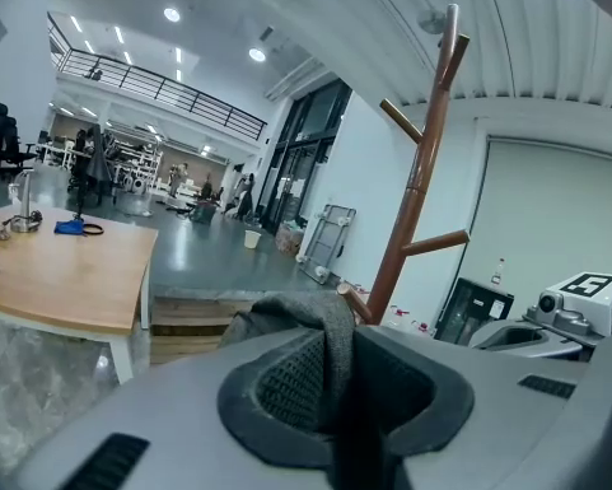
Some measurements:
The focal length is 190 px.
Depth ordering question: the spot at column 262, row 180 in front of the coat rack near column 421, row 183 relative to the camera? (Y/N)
N
